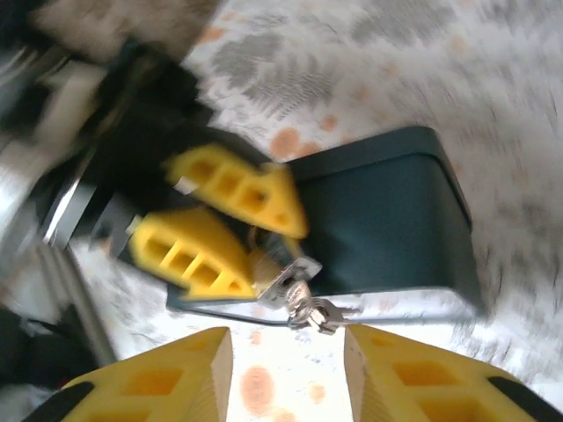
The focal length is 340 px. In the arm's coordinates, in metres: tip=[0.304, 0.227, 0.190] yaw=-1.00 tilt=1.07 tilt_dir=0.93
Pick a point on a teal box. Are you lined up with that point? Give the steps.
Teal box: pixel (387, 211)
Where the gripper would land, going straight down: (434, 377)
Offset right in the picture ~ 0.021 m (as if seen from straight overhead; perspective puts the point's pixel left of the landing spot)
Offset up in the picture ~ 0.057 m
Picture right, in the arm's axes = (cos(yaw), sin(yaw)) = (cos(-1.00), sin(-1.00)) = (0.540, -0.841)
Picture up, in the arm's axes = (-sin(yaw), cos(yaw)) = (0.841, 0.540)
Move = offset right * picture right + offset up * picture up = 0.021 * (0.540, -0.841) + 0.057 * (0.841, 0.540) = (0.059, 0.013) m
Target = tip + move = (0.304, 0.227) + (0.059, 0.013) = (0.363, 0.240) m
Length of the move = sqrt(0.059**2 + 0.013**2) = 0.060 m
Lined up (within 0.02 m)? 0.060 >= 0.02, so no
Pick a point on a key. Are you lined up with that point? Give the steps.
Key: pixel (297, 280)
Where the gripper would land, going straight down: (434, 377)
Offset right in the picture ~ -0.020 m
Offset up in the picture ~ 0.033 m
Picture right, in the arm's axes = (cos(yaw), sin(yaw)) = (cos(-1.00), sin(-1.00)) = (0.540, -0.841)
Picture up, in the arm's axes = (-sin(yaw), cos(yaw)) = (0.841, 0.540)
Move = offset right * picture right + offset up * picture up = -0.020 * (0.540, -0.841) + 0.033 * (0.841, 0.540) = (0.017, 0.035) m
Target = tip + move = (0.304, 0.227) + (0.017, 0.035) = (0.321, 0.262) m
Length of the move = sqrt(0.017**2 + 0.035**2) = 0.039 m
Lined up (within 0.02 m)? 0.039 >= 0.02, so no
